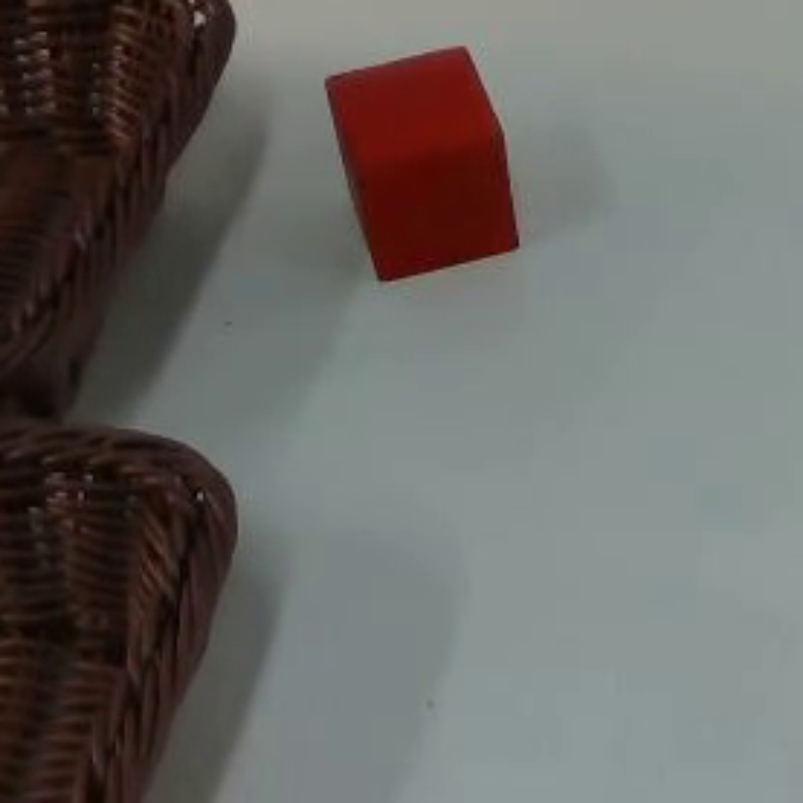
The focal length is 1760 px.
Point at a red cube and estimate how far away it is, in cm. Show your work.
Position in the image: (421, 163)
Endpoints: (401, 57), (453, 266)
Span in the image = √((453 − 401)² + (266 − 57)²) = 215 px
Physical span ≈ 6.9 cm
Depth = focal length × physical span / span in the image = 1760 × 6.9 / 215 = 56.5 cm
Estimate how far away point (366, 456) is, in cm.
53.3
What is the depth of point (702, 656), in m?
0.475
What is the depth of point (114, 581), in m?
0.468
